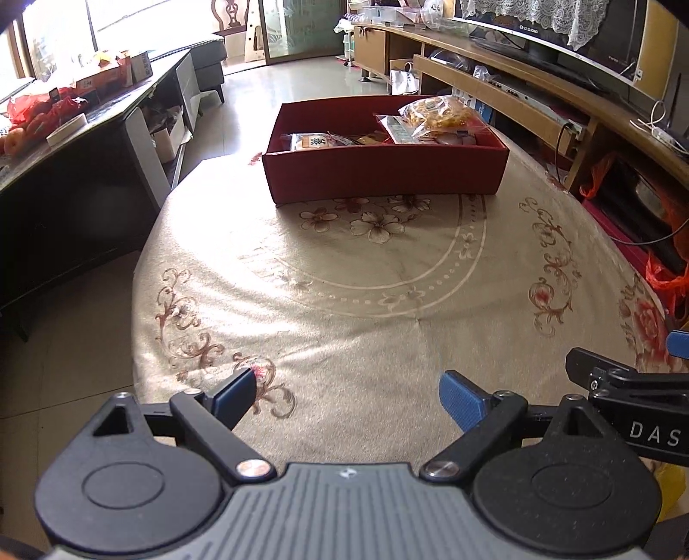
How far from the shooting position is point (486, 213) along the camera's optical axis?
0.345 metres

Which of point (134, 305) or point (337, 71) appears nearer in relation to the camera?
point (134, 305)

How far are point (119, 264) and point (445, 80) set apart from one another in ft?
3.341

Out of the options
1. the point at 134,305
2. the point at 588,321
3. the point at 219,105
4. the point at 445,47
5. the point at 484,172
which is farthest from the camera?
the point at 219,105

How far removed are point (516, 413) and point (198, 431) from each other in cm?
8.7

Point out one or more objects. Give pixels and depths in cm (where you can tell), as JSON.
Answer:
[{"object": "dark side table", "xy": [65, 142]}, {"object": "floral tablecloth", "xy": [345, 280], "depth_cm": 29.3}, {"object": "wooden TV stand", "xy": [560, 91], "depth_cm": 43.2}, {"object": "dark red box", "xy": [383, 172], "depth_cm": 33.4}]

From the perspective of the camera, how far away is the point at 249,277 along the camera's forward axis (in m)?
0.300

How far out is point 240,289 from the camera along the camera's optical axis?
0.291 meters

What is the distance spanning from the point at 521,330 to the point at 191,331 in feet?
0.976

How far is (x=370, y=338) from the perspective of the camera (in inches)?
10.16

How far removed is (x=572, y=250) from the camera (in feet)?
1.016

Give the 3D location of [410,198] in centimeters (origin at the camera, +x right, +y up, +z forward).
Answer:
(7.5, 11.9, 36.3)

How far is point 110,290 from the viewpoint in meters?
0.595

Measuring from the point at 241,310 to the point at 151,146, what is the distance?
47.3 cm

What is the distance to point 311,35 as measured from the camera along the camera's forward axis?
2.052 meters

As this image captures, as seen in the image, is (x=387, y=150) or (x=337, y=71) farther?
(x=337, y=71)

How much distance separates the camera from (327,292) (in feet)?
0.939

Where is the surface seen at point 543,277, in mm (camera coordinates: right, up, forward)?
(205, 22, 289)
